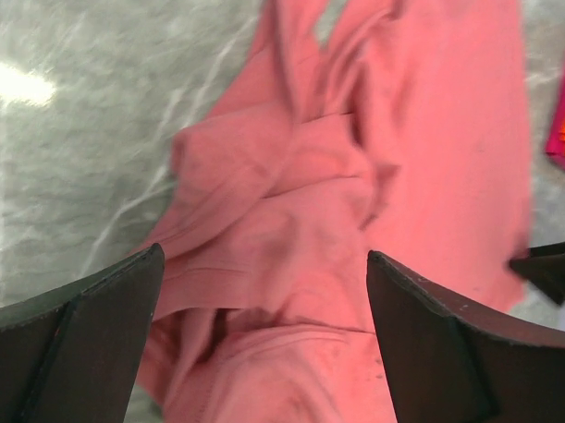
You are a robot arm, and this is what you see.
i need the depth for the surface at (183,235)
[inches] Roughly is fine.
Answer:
About 9in.
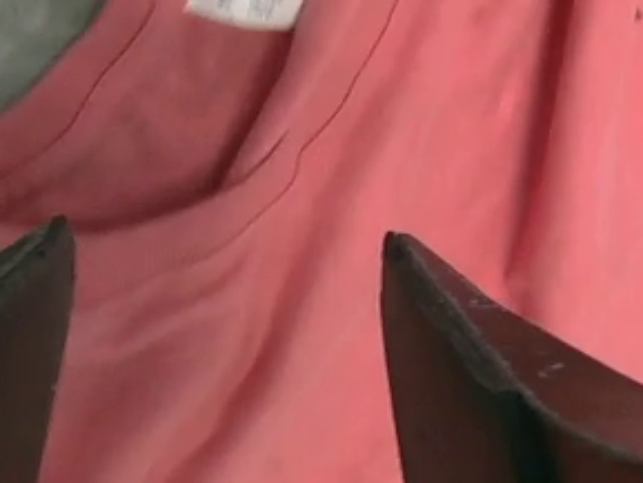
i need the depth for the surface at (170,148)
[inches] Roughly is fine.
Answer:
About 9in.
